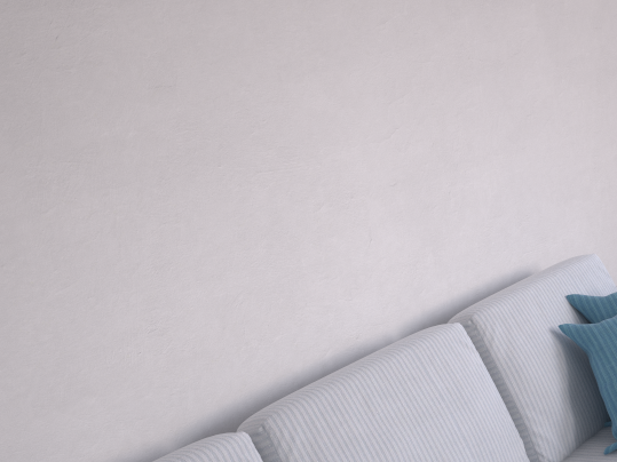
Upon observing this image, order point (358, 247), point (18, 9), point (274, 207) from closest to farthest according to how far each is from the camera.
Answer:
point (18, 9), point (274, 207), point (358, 247)

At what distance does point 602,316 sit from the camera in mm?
2443

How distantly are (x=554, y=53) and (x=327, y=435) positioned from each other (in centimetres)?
157

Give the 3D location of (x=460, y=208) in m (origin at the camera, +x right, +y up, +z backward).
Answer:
(0.38, 0.06, -2.55)

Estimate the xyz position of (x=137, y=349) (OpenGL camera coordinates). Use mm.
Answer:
(-299, -208, -1794)

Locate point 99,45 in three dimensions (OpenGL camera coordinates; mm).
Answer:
(-355, 315, -1756)

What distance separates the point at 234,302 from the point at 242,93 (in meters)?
0.41

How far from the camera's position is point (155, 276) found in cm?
183

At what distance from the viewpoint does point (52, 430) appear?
5.45 feet

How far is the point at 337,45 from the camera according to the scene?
2.21 meters

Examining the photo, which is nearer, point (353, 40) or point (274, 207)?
point (274, 207)

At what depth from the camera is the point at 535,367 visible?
89.9 inches

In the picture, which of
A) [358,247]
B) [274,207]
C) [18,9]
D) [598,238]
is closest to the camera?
[18,9]

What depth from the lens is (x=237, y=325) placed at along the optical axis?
1.97 meters

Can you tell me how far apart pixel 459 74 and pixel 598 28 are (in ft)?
2.66

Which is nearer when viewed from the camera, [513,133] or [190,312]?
[190,312]

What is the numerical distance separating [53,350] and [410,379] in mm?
719

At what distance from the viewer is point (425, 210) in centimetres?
244

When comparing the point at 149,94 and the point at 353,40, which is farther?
the point at 353,40

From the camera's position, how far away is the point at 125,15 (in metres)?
1.80

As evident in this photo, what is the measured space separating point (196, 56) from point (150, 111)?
0.16m

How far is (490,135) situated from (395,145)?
1.36ft

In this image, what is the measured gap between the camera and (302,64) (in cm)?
213
